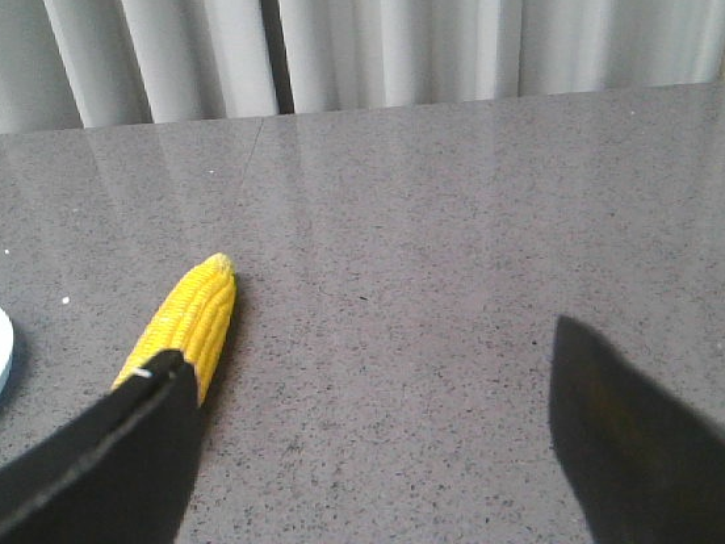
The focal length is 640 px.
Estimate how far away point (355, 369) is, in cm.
41.9
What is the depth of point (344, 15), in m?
0.753
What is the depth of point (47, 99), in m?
0.803
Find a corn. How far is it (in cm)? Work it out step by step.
Location: (189, 323)
Edge pixels: (156, 314), (220, 351)
Span in the image = √((220 − 156)² + (351 − 314)²) = 74 px
Physical span ≈ 4.7 cm
Distance from the camera = focal length × physical span / span in the image = 640 × 4.7 / 74 = 40.6 cm
